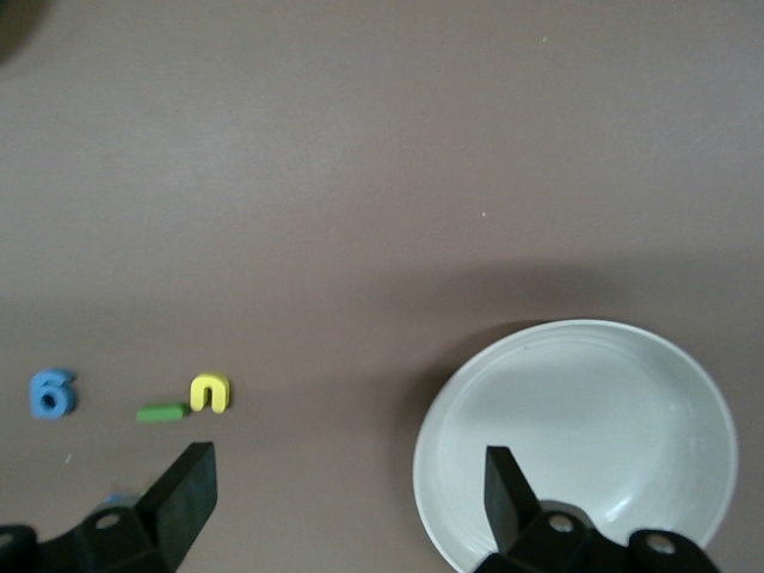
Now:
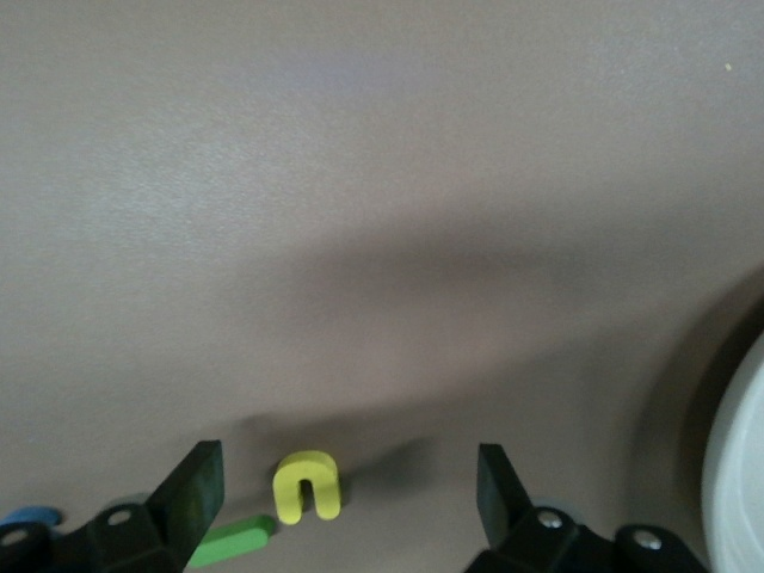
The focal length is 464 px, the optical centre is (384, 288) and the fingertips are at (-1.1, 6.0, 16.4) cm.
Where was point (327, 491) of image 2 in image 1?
[220, 396]
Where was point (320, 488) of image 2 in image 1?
[216, 394]
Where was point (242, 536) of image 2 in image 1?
[168, 411]
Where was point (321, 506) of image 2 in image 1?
[215, 404]
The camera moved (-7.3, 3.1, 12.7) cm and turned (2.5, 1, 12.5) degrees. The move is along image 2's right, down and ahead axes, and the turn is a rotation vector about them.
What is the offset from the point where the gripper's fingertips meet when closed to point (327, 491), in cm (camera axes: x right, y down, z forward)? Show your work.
Match in image 1: (220, 396)
Lens distortion: small
Corrected for the turn = (220, 396) rotated by (-2.5, -1, -12.5) degrees = (239, 453)
Shift in x = 239 − 327 = -88 px
Pixels from centre = 239 − 384 = -145 px
Depth = (focal length × move right − pixels from centre × move ahead) / shift = (464 × (-7.3) − (-145) × 12.7) / (-88) = (-3387.2 − (-1841.5)) / (-88) = -1545.7 / (-88) = 17.6 cm
Right of the camera = (x − centre x) × depth / focal length = (327 − 384) × 17.6 / 464 = -2.2 cm
Down from the camera = (y − centre y) × depth / focal length = (491 − 288) × 17.6 / 464 = 7.7 cm
Offset = (right, down, depth) − fingertips = (-2.2, 7.7, 17.6) − (-1.1, 6.0, 16.4) = (-1.1, 1.7, 1.2) cm
Would the fingertips close on that exact spot? no
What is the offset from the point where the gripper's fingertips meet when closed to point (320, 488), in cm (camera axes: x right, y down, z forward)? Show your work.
Match in image 1: (216, 394)
Lens distortion: small
Corrected for the turn = (216, 394) rotated by (-2.5, -1, -12.5) degrees = (234, 452)
Shift in x = 234 − 320 = -86 px
Pixels from centre = 234 − 384 = -150 px
Depth = (focal length × move right − pixels from centre × move ahead) / shift = (464 × (-7.3) − (-150) × 12.7) / (-86) = (-3387.2 − (-1905)) / (-86) = -1482.2 / (-86) = 17.2 cm
Right of the camera = (x − centre x) × depth / focal length = (320 − 384) × 17.2 / 464 = -2.4 cm
Down from the camera = (y − centre y) × depth / focal length = (488 − 288) × 17.2 / 464 = 7.4 cm
Offset = (right, down, depth) − fingertips = (-2.4, 7.4, 17.2) − (-1.1, 6.0, 16.4) = (-1.3, 1.4, 0.8) cm
Would the fingertips close on that exact spot? maybe
